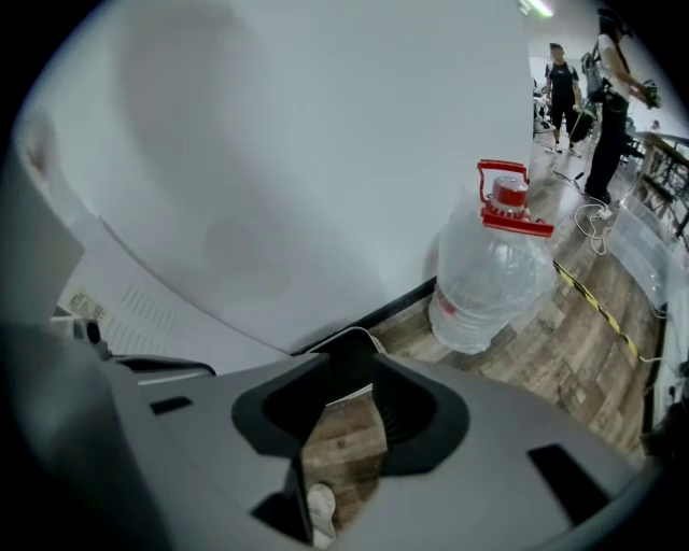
Of the container at 490,280 and the spot at pixel 315,326, the camera is farther from the spot at pixel 315,326.
The depth of the spot at pixel 250,144 is 0.183 meters.
The real-world distance between the container at 490,280 and the spot at pixel 250,144 is approximately 0.475 meters.
Along the camera's viewing axis, the spot at pixel 328,423 is 0.498 meters out.
